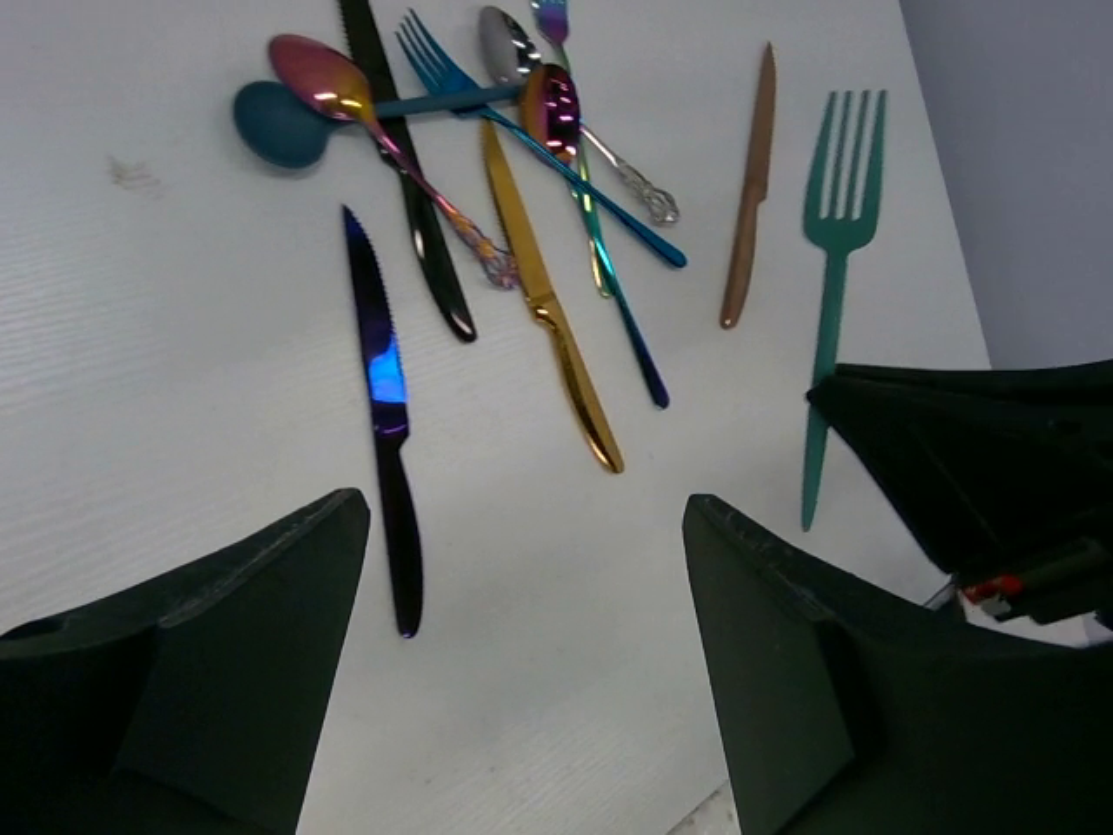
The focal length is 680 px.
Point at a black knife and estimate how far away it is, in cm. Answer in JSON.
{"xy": [373, 312], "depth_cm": 33.3}
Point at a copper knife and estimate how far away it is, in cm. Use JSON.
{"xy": [755, 187], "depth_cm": 46.8}
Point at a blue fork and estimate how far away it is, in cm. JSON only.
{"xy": [442, 77], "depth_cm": 35.5}
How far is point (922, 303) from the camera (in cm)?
56.7
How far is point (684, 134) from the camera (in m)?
0.44
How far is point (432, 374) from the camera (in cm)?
35.0
